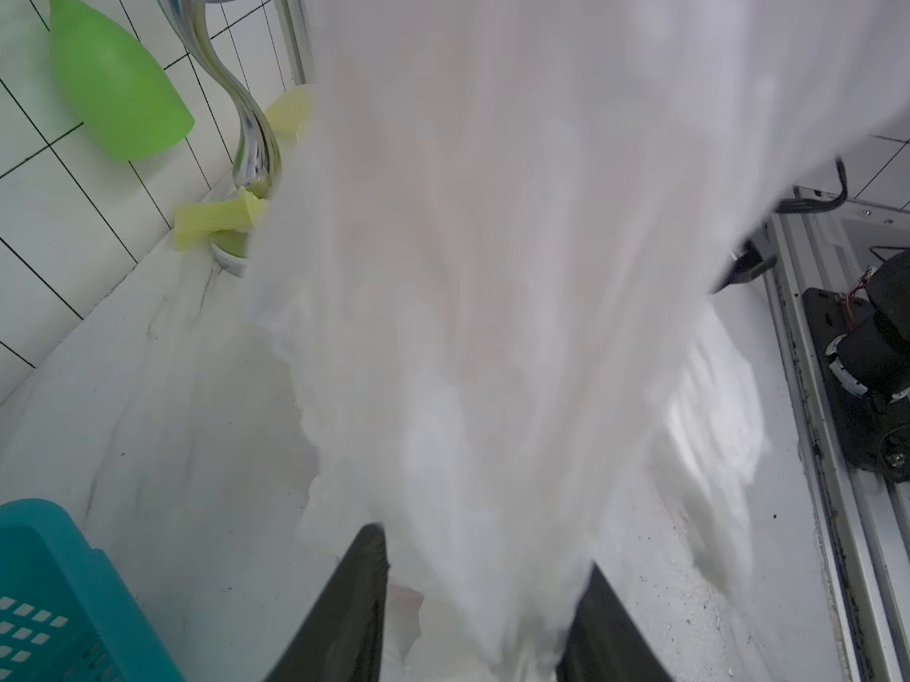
gripper-frame offset to the teal basket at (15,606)? I need it in centimeters.
Answer: 25.6 cm to the left, 17.2 cm down, 8.5 cm forward
